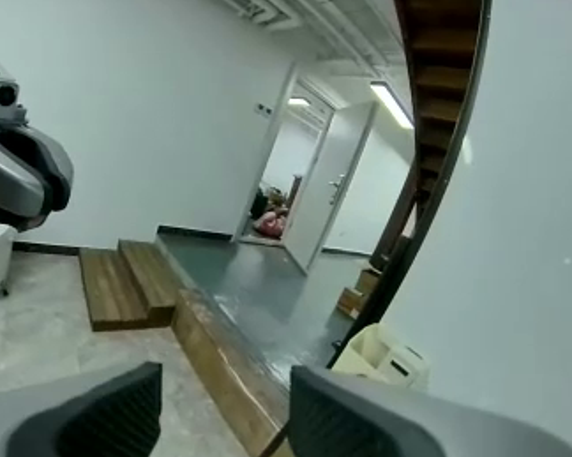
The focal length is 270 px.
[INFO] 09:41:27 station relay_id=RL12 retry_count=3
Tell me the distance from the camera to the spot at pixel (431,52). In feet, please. The estimated depth of the spot at pixel (431,52) from the camera is 5.4 feet.
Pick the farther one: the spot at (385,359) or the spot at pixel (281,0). Between the spot at (385,359) and the spot at pixel (281,0), the object deeper in the scene is the spot at pixel (281,0).
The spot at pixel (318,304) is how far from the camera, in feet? From the viewpoint of this photo, the spot at pixel (318,304) is 7.5 feet away.
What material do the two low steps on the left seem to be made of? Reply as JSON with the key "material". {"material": "wood"}
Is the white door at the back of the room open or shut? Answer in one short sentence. The door is open.
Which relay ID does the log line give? Relay ID RL12
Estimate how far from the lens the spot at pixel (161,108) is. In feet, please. The spot at pixel (161,108) sits 6.3 feet from the camera.
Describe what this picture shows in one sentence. A tilted view past two dark gripper fingers shows a white-walled room with a raised floor area, low steps, a doorway and the underside of a staircase on the right.
